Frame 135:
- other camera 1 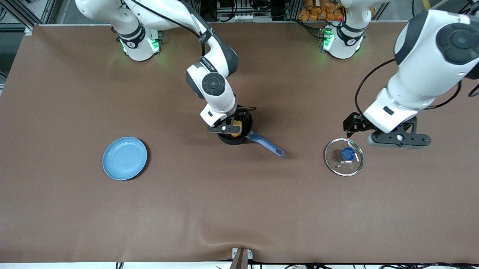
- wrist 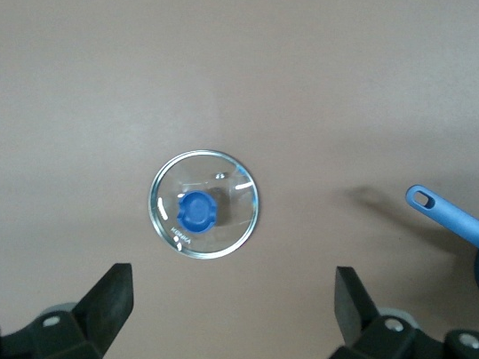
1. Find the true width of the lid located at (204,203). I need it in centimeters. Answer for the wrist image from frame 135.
17.3 cm
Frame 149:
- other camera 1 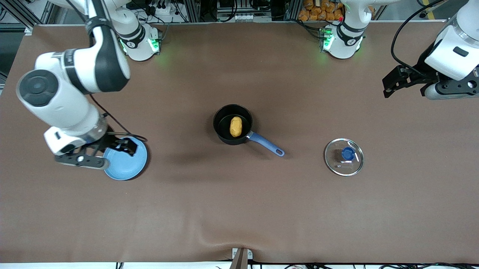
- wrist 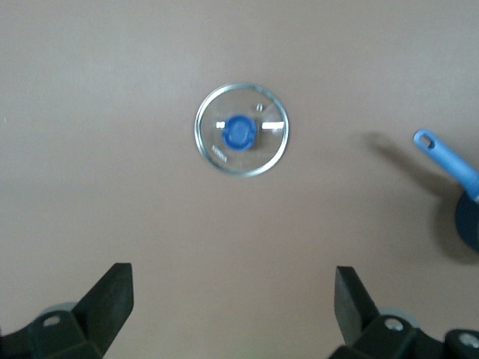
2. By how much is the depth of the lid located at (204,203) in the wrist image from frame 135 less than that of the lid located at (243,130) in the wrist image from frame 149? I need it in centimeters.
9.5 cm
